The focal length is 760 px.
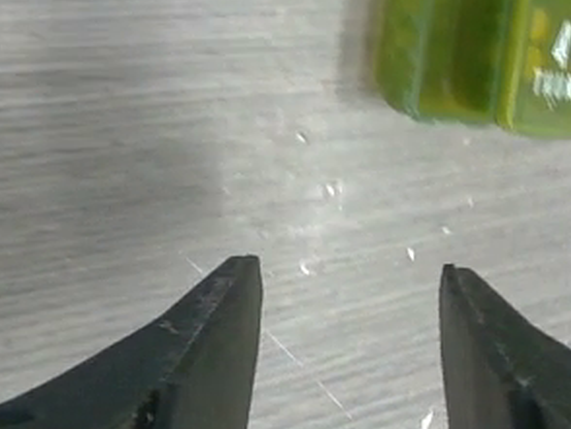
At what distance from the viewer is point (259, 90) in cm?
19.0

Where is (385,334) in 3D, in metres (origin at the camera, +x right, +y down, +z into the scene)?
(0.030, 0.035, 0.223)

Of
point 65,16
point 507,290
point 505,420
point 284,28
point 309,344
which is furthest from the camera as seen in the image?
point 507,290

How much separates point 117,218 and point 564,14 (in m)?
0.126

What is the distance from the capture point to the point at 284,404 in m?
0.214

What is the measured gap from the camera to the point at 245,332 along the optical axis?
13.5 cm

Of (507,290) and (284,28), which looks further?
(507,290)

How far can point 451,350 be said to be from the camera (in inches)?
5.14

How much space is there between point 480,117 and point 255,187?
61 mm

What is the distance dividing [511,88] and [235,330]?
0.360 feet

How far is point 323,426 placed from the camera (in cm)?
22.1

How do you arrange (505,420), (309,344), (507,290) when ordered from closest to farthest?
(505,420) → (309,344) → (507,290)

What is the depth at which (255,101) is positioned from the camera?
190 millimetres

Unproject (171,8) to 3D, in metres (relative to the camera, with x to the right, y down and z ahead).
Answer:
(-0.026, -0.047, 0.177)

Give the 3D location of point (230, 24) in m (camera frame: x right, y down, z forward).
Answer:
(-0.013, -0.046, 0.183)

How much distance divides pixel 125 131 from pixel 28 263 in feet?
0.120

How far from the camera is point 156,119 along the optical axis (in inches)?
7.12

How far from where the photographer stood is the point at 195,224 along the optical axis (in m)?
0.191

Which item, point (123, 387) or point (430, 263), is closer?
point (123, 387)

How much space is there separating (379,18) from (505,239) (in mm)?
83

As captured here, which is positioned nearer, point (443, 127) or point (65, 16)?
point (65, 16)

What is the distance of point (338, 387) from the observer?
0.724 feet
